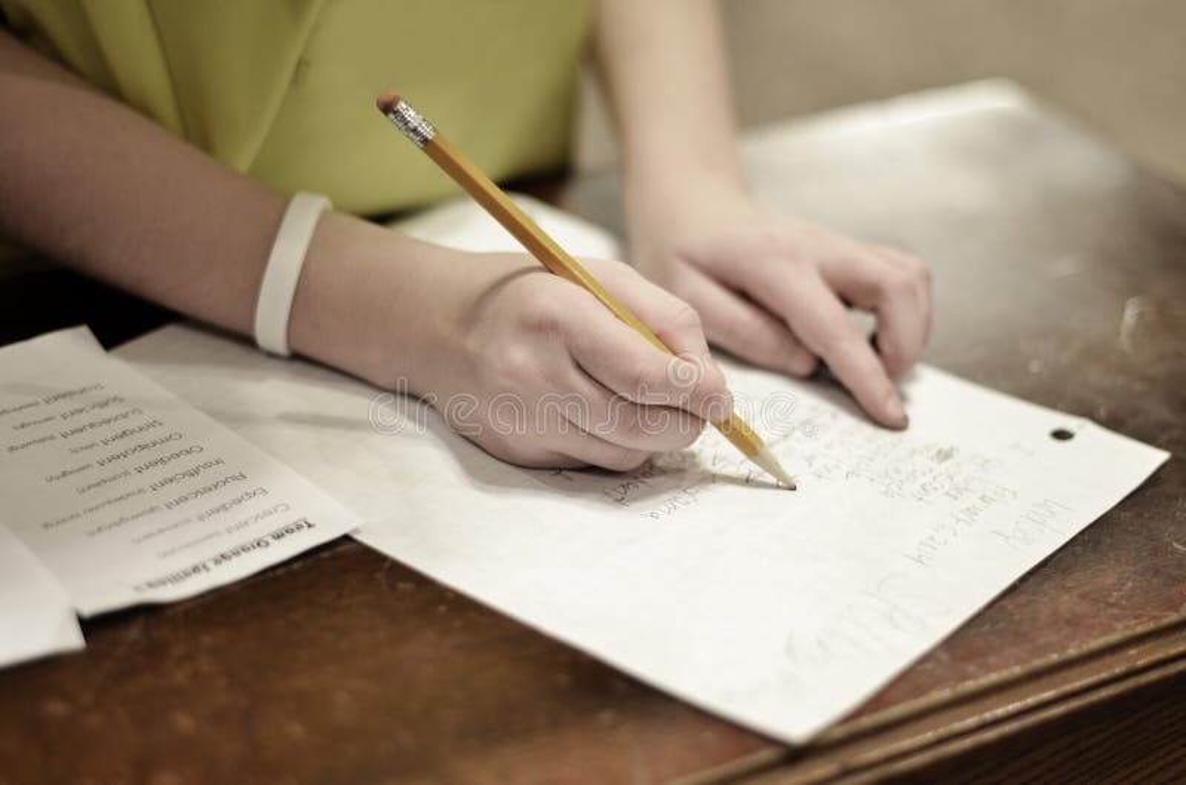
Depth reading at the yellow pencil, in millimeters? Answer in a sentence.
Relative to the camera, the yellow pencil sits at a depth of 512 mm.
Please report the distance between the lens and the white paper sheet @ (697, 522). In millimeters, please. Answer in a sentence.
The white paper sheet @ (697, 522) has a depth from the camera of 498 mm.
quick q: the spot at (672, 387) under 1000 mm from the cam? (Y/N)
Y
